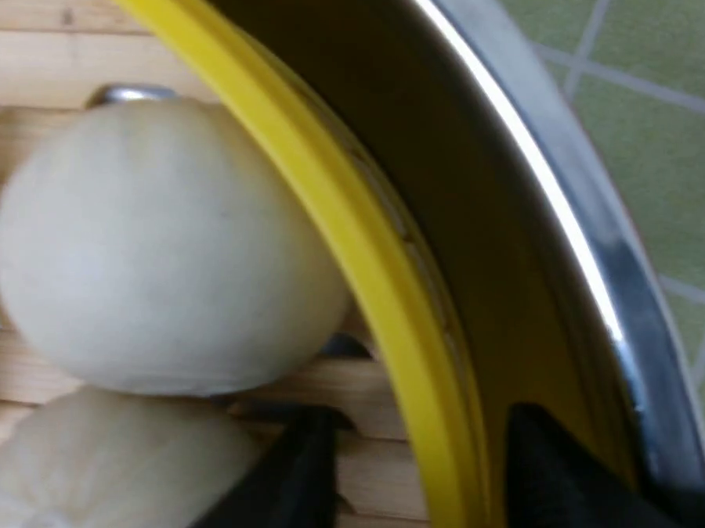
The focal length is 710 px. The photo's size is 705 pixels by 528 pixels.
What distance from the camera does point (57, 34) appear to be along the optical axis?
0.121 metres

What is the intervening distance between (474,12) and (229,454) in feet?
0.239

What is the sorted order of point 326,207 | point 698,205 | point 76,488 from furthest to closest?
point 698,205 → point 76,488 → point 326,207

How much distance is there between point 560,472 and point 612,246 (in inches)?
1.19

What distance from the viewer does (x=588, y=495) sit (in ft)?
0.275

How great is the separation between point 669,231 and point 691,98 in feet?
0.096

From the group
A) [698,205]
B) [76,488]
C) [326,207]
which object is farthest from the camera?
[698,205]

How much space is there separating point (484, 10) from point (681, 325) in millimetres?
99

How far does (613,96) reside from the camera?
15.4cm

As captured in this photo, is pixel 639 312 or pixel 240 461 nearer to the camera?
pixel 639 312

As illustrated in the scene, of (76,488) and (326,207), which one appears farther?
(76,488)

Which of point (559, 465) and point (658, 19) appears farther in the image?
point (658, 19)

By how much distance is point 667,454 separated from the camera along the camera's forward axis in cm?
8.5

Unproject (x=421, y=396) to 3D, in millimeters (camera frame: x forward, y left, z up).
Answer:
(80, -8, -15)

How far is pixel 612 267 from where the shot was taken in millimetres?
83

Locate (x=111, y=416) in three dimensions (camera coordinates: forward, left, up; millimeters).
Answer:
(119, 39, -25)

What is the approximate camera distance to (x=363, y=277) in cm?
7.8

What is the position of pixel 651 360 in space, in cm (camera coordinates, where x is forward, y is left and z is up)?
(8.4, -3.6, -1.2)

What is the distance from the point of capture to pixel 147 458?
11.2 cm

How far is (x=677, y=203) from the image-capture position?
151 millimetres

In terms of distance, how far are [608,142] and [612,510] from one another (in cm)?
9.6

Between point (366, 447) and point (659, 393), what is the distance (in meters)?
0.056

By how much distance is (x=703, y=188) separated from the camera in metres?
0.150
